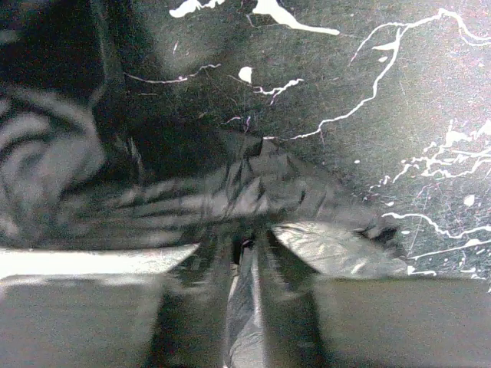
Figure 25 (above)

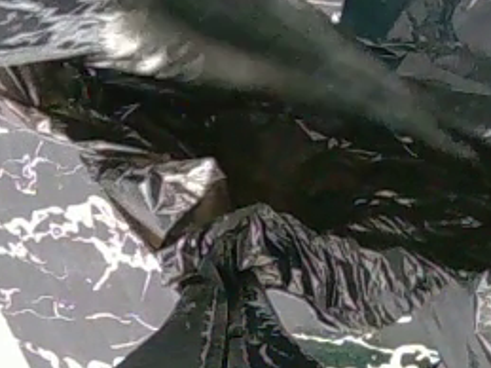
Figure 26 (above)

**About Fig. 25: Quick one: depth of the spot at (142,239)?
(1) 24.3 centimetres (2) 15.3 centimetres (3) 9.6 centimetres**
(2) 15.3 centimetres

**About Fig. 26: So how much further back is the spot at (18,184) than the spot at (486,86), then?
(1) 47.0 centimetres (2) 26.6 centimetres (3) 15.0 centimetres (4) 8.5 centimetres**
(2) 26.6 centimetres

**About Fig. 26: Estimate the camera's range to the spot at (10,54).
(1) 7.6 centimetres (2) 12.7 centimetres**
(2) 12.7 centimetres

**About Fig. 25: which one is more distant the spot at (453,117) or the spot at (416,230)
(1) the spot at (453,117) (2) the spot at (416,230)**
(2) the spot at (416,230)

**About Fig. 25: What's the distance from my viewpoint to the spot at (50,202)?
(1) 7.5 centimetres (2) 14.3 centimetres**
(2) 14.3 centimetres

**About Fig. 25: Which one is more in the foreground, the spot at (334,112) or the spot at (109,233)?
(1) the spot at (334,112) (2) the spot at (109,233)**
(1) the spot at (334,112)

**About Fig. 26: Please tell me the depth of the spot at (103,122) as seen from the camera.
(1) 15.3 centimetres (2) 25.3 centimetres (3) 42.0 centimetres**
(1) 15.3 centimetres

